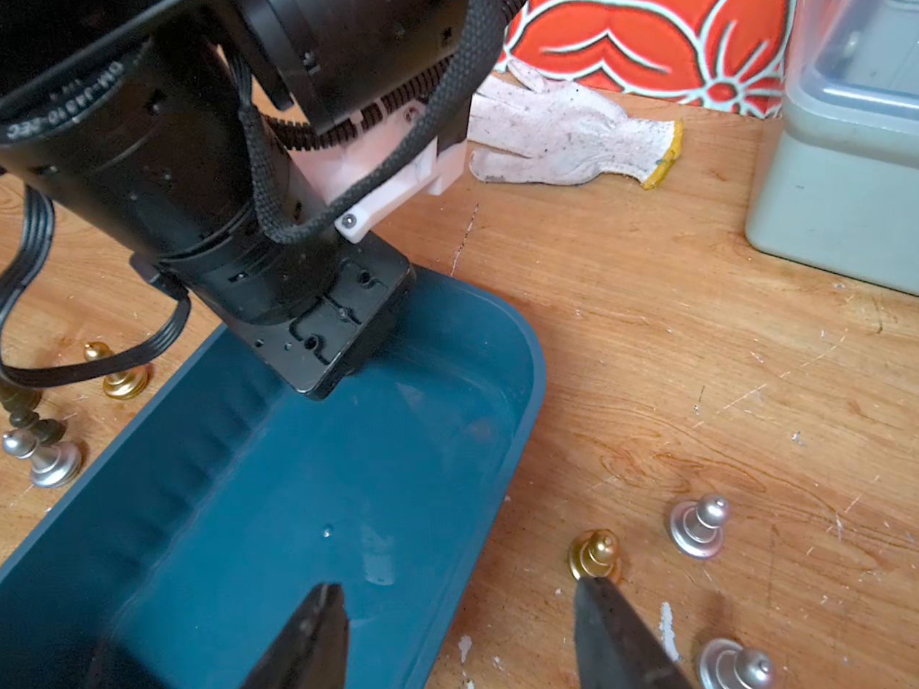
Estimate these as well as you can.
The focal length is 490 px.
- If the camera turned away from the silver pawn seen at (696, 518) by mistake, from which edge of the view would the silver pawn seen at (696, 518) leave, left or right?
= right
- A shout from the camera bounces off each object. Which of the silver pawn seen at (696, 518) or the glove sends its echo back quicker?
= the silver pawn
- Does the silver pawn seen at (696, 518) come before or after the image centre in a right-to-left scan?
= before
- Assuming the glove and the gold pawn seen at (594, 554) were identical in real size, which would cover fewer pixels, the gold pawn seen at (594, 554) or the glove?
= the glove
